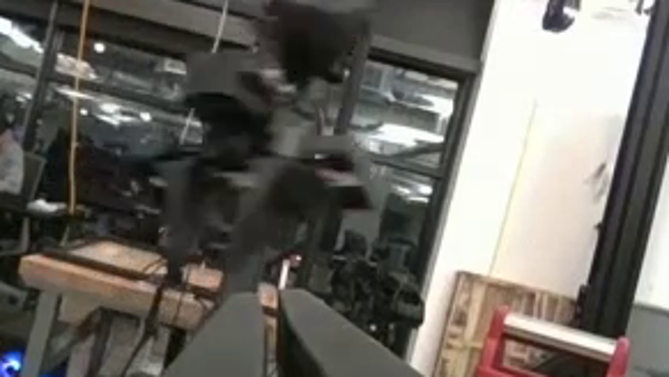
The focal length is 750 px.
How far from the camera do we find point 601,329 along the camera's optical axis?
799 millimetres

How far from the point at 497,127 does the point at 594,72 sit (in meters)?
0.604

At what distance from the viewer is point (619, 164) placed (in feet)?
2.737

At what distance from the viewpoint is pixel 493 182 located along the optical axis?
4.631m

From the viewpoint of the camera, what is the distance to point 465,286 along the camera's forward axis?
4.598m

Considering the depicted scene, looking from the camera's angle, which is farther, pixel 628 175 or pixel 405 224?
pixel 405 224

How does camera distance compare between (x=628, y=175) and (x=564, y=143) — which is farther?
(x=564, y=143)

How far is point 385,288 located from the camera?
2293 millimetres

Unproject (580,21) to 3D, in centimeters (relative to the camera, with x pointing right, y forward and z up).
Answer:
(139.9, 462.2, 96.8)

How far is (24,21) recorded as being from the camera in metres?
4.394

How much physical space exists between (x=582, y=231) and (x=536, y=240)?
0.250 m

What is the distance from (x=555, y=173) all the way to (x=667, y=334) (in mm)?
1464

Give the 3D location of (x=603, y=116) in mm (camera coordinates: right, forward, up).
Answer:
(1500, 4546, 411)

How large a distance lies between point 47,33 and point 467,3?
263.8cm

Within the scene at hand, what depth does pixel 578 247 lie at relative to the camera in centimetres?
451.7

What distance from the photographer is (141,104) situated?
14.712ft

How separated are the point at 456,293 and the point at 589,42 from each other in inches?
64.61

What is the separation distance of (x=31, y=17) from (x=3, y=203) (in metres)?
1.322

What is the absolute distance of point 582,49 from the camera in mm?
4594

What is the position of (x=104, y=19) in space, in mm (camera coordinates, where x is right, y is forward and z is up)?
(-1429, 4468, 1052)
